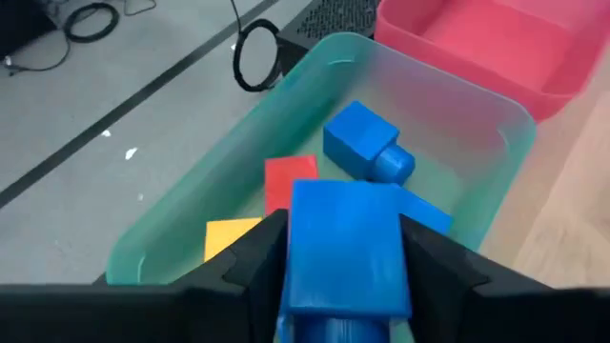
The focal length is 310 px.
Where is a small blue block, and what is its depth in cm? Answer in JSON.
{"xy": [346, 271], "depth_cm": 8.1}
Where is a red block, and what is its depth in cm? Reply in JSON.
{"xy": [287, 170], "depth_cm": 18.0}
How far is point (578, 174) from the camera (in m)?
0.206
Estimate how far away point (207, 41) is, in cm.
151.8
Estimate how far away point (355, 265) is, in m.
0.082
